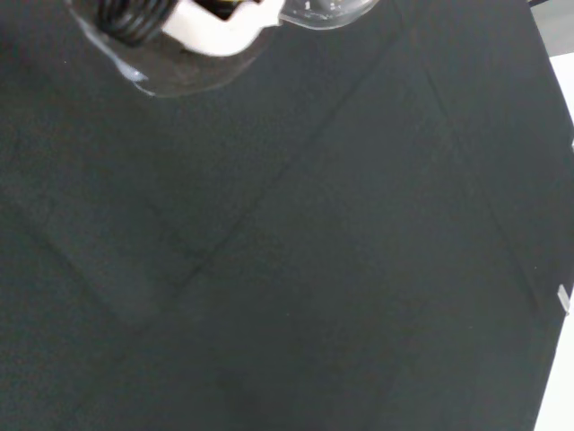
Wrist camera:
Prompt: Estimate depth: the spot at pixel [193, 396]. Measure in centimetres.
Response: Looks like 34.7 centimetres.

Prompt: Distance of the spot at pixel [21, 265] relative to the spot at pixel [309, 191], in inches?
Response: Just about 8.8 inches.

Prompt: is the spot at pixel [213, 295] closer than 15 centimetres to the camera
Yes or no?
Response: no

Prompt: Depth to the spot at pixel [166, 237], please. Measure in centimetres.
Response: Around 34.4 centimetres.

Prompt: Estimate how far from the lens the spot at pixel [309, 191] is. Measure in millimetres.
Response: Estimated at 440 millimetres.

